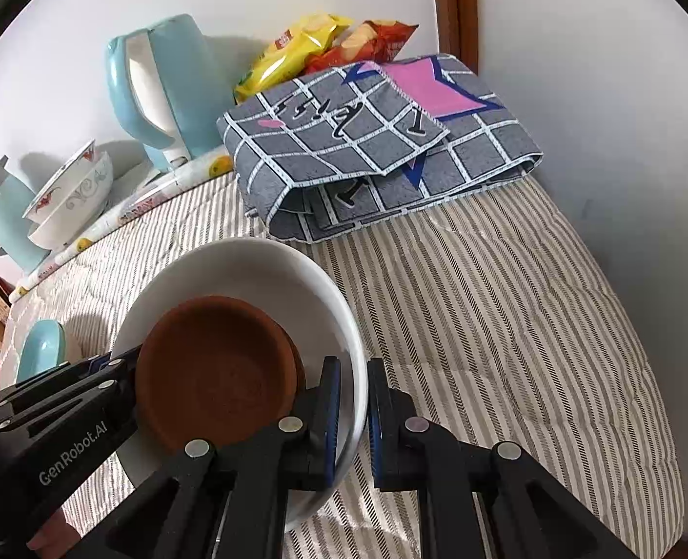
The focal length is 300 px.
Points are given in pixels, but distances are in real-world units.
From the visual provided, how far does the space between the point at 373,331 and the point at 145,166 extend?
475 millimetres

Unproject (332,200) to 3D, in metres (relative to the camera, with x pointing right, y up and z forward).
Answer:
(-0.010, 0.062, 0.231)

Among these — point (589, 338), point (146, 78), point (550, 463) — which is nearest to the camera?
point (550, 463)

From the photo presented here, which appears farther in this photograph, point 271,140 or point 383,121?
point 383,121

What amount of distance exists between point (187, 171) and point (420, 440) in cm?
34.2

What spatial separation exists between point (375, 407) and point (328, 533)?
110 millimetres

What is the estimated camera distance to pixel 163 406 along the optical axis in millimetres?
102

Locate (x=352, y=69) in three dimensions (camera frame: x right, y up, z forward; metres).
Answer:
(0.007, 0.206, 0.241)

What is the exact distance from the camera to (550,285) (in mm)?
179

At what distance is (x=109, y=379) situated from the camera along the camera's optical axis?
8.9cm

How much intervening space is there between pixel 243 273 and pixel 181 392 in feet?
0.202

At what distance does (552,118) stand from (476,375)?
0.360 metres

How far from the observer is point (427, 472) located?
58mm

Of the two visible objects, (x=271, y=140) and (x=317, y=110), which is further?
(x=317, y=110)

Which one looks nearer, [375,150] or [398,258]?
[398,258]

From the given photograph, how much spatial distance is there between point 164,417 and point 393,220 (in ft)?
0.659

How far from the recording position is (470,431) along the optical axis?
140 millimetres

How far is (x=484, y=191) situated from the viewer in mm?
233

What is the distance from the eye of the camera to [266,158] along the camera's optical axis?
0.201m

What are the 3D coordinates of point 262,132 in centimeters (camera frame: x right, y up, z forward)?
(-7.1, 12.7, 23.0)

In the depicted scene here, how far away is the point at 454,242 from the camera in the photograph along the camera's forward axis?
0.210 m

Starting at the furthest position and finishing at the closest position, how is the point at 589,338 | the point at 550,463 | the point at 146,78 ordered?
the point at 146,78 → the point at 589,338 → the point at 550,463

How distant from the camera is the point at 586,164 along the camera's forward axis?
0.845 feet
